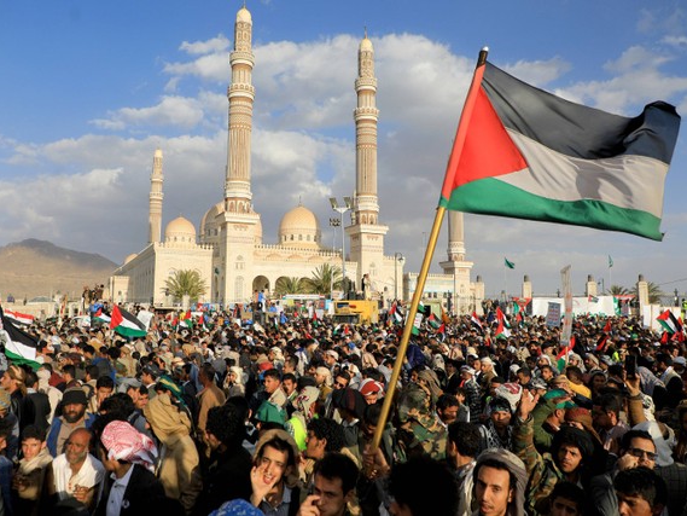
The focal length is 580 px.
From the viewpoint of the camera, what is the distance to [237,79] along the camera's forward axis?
48554 millimetres

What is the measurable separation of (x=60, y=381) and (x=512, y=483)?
6189mm

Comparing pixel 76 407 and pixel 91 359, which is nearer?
pixel 76 407

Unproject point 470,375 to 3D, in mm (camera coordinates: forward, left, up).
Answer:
(6681, -1470, -1358)

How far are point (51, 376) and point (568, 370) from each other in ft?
20.4

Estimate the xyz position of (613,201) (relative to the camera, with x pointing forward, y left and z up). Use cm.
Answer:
(372, -174, 37)

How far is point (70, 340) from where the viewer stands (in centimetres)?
1399

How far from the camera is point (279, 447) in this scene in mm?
2812

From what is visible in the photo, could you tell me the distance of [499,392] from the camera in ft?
17.0

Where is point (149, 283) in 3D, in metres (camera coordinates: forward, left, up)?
(56.23, 18.98, -2.48)

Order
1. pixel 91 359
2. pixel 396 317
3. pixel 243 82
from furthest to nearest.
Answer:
pixel 243 82 → pixel 396 317 → pixel 91 359

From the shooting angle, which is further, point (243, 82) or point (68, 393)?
point (243, 82)

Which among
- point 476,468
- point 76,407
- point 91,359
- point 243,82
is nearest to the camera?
point 476,468

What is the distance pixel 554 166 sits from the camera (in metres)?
3.77

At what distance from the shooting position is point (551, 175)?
374 centimetres

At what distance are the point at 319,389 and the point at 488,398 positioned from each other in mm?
1758

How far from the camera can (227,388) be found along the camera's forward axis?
7463 mm

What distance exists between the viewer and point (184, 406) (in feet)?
17.5

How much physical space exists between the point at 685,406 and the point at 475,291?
201ft

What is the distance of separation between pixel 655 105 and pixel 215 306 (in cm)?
4056

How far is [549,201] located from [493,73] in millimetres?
906

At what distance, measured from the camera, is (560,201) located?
370 centimetres
